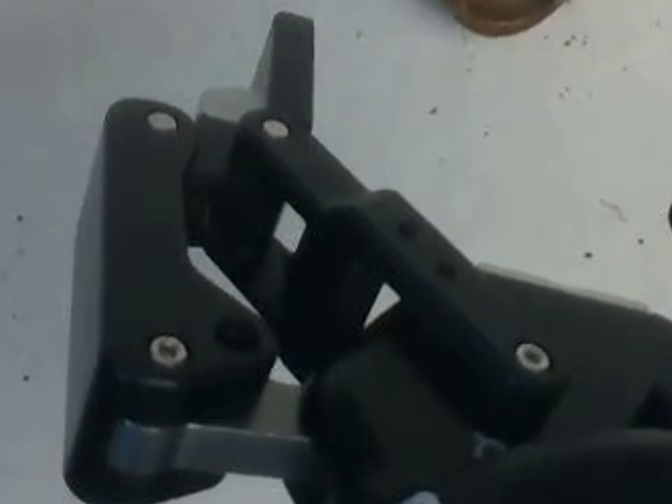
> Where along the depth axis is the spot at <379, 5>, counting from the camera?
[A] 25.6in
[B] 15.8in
[B]
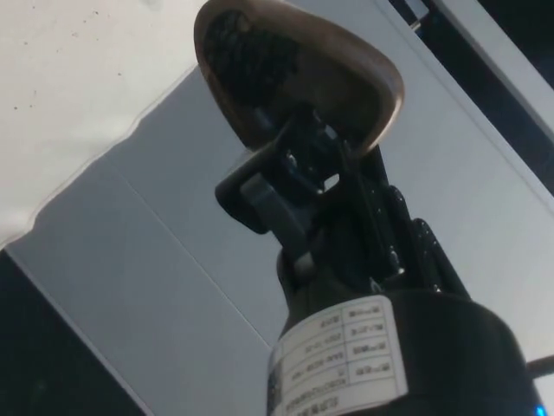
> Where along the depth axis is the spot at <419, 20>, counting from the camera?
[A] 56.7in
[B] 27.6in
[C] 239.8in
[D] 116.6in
[A]
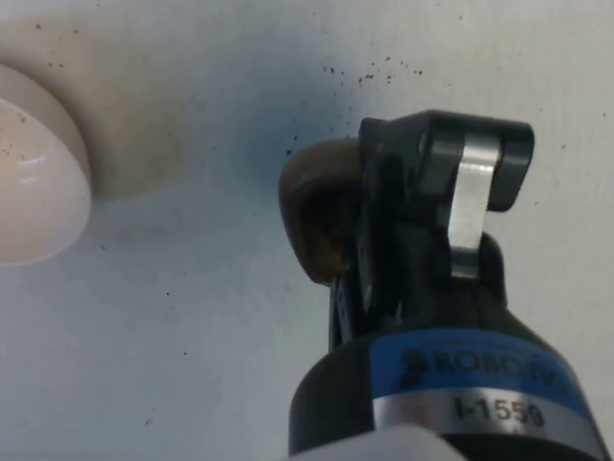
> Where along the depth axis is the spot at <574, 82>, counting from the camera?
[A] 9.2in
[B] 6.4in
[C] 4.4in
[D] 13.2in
[D]
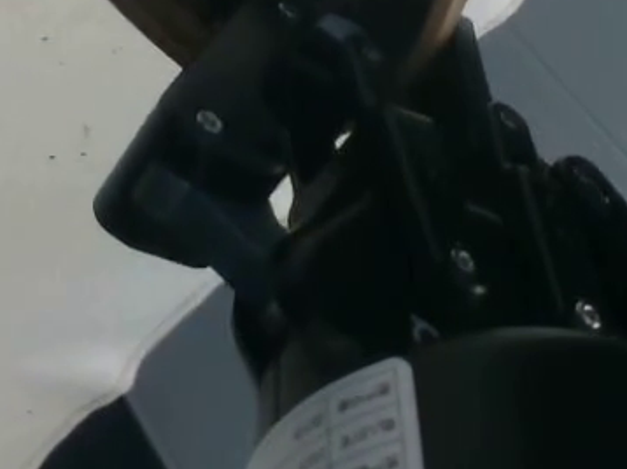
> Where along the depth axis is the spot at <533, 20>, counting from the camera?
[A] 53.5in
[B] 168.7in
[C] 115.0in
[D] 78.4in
[A]
